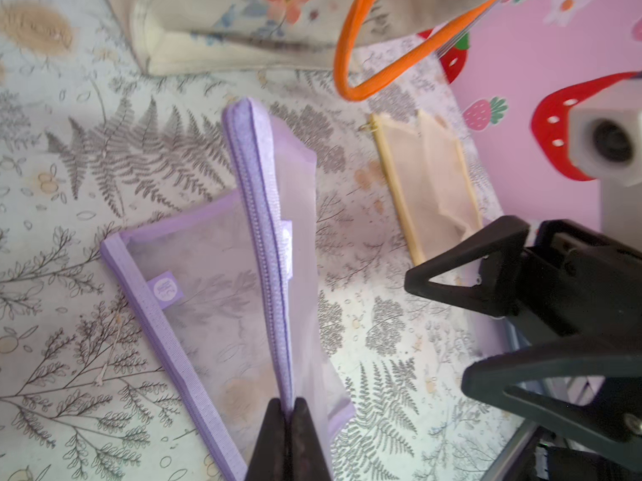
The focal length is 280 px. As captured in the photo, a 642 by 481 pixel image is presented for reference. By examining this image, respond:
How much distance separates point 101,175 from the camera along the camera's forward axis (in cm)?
19.1

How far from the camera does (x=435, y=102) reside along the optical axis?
0.60 metres

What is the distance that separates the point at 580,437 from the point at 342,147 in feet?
1.04

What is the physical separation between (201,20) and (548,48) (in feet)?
2.21

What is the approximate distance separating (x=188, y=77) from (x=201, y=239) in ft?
0.51

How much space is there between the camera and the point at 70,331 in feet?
0.51

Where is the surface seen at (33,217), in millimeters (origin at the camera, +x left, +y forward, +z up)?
(183, 161, 14)

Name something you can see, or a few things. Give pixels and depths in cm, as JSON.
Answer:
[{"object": "pencil pouch", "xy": [202, 300], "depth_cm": 20.7}]

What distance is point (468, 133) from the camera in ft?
2.15

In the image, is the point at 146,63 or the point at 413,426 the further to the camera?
the point at 413,426

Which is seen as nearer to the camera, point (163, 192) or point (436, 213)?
point (163, 192)

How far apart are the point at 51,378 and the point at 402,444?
0.951 ft

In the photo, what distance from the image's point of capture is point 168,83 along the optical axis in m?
0.25

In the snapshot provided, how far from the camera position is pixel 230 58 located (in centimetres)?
29.8

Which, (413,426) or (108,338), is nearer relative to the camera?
(108,338)

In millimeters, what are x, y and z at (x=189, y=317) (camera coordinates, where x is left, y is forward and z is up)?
(98, 198, -54)

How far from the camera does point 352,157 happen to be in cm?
38.0

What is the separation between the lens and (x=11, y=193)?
15.7cm
